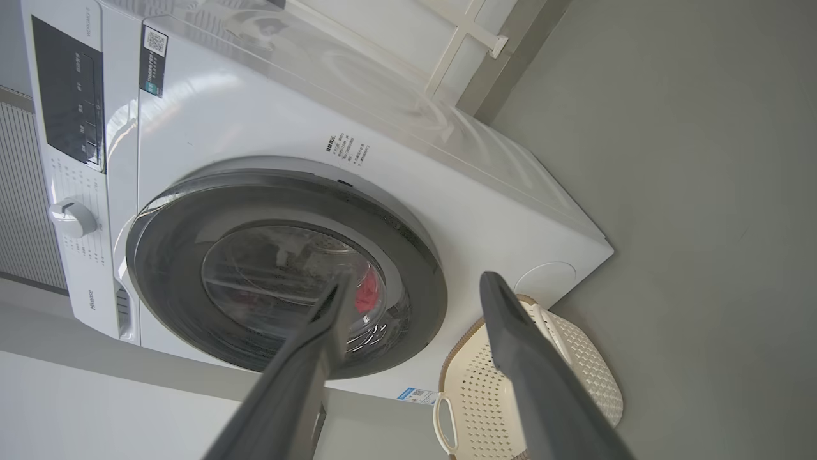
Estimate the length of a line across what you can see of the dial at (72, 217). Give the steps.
Real span ≈ 5.3 cm
Opposite edges: (64, 200), (82, 236)
Span in pixels = √((82 − 64)² + (236 − 200)²) = 40 px
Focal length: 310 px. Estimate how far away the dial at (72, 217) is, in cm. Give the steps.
Depth = focal length × real span / span in pixels = 310 × 5.3 / 40 = 41.1 cm
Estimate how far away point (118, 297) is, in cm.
53.3
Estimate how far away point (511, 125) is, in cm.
104.6
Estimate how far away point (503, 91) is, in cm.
111.4
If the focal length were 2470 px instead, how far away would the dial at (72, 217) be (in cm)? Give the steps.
Depth = focal length × real span / span in pixels = 2470 × 5.3 / 40 = 327.3 cm
